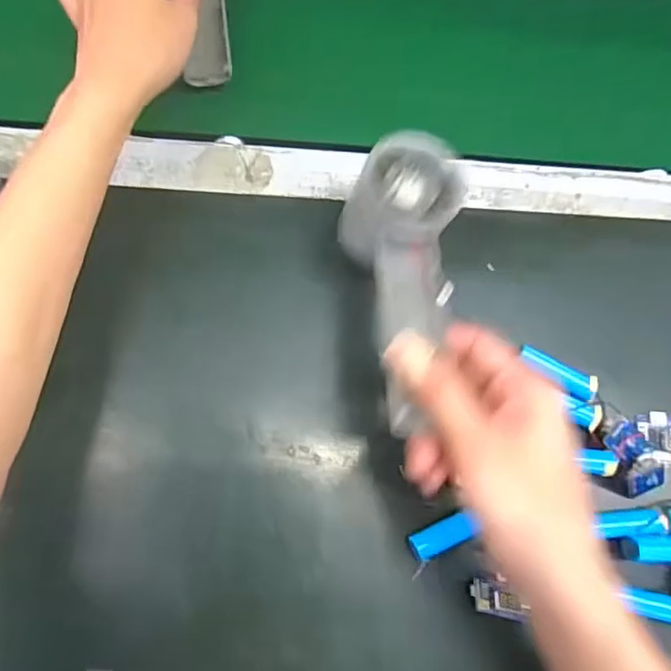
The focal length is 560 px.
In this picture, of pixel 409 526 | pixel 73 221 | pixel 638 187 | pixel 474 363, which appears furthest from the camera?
pixel 638 187

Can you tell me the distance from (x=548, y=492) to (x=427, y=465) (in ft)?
0.174

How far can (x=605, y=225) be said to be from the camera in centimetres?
41.8

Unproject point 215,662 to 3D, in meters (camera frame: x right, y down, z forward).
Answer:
(-0.069, 0.183, 0.322)

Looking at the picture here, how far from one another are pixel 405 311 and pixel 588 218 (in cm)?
19.7

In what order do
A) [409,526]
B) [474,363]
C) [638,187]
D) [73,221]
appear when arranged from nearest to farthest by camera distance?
1. [73,221]
2. [474,363]
3. [409,526]
4. [638,187]

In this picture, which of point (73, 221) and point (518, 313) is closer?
point (73, 221)

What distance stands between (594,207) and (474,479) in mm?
249

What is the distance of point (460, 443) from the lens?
27.3 centimetres

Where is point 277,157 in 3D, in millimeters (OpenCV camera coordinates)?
(-42, -127, 390)

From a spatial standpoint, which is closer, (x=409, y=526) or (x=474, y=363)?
(x=474, y=363)

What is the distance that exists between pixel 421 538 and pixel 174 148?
29.8cm

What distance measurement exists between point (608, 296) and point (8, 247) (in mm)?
390

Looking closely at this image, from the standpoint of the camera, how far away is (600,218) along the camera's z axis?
418 millimetres

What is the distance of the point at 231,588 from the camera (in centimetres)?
33.5

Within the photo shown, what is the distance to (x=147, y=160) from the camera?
0.375 metres

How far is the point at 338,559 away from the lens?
346 millimetres

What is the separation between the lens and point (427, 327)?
0.300 m

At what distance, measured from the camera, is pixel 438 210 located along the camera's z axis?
317 mm

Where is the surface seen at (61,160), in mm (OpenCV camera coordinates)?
(-139, -89, 267)

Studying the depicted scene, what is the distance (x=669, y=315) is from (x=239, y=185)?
0.308 m

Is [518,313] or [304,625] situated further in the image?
[518,313]

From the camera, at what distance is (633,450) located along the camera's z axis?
371mm
